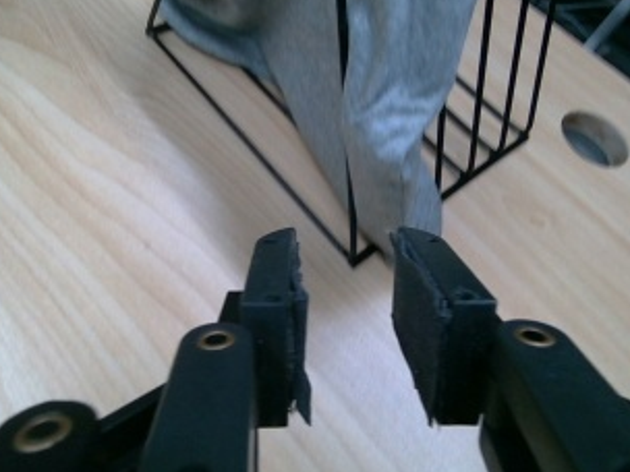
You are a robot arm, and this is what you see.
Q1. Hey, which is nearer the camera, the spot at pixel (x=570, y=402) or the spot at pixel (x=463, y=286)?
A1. the spot at pixel (x=570, y=402)

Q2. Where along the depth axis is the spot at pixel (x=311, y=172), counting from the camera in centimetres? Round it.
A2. 25 centimeters

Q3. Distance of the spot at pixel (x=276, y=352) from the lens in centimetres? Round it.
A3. 8 centimeters

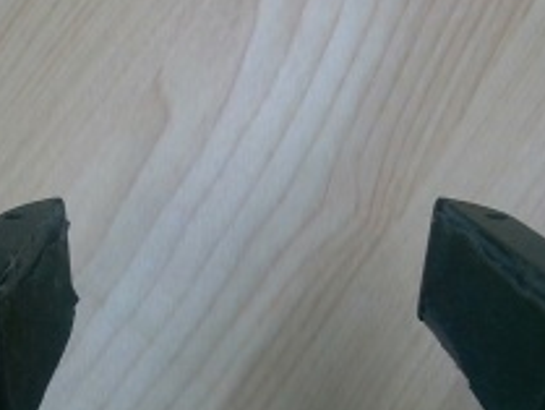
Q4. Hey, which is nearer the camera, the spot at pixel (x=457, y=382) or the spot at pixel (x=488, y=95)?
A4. the spot at pixel (x=457, y=382)

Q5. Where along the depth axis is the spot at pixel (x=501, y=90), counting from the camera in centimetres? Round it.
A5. 16 centimeters

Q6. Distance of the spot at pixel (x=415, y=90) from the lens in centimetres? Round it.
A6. 16 centimeters

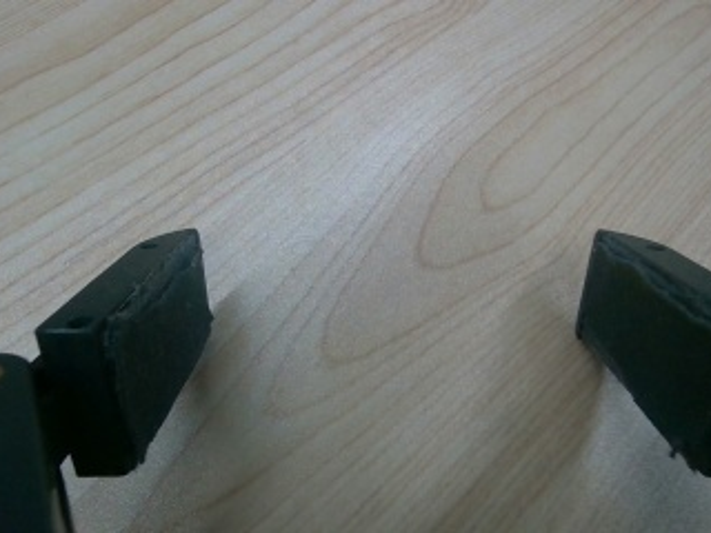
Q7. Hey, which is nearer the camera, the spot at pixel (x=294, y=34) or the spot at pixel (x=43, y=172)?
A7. the spot at pixel (x=43, y=172)

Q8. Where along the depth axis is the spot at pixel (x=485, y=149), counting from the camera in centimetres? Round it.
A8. 12 centimeters

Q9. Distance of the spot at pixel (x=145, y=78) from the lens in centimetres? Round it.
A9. 13 centimeters

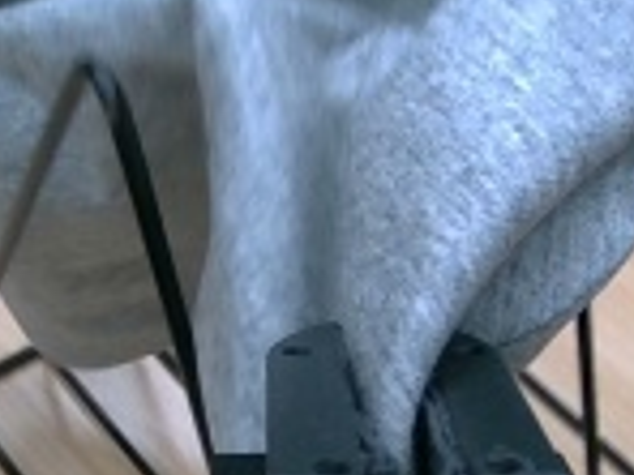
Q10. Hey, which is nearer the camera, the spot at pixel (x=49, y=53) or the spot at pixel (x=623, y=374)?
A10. the spot at pixel (x=49, y=53)

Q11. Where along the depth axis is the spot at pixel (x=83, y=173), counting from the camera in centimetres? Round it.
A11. 17 centimeters

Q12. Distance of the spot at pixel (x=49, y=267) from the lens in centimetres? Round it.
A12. 19 centimeters

